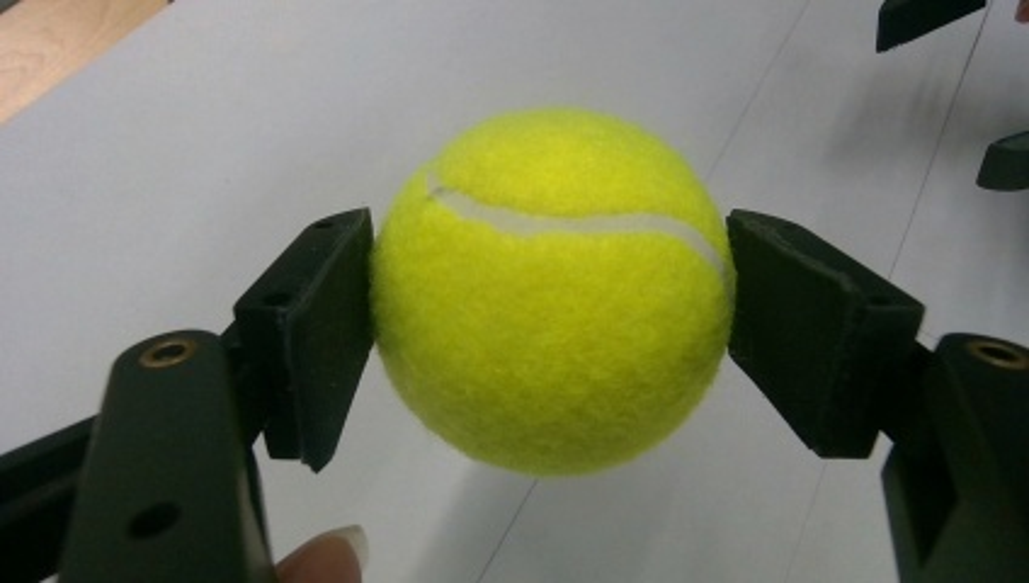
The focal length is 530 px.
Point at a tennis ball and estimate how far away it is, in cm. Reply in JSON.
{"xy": [554, 275], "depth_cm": 6.5}
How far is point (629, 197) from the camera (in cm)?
6.8
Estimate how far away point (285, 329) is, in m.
0.069
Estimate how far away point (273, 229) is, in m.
0.231
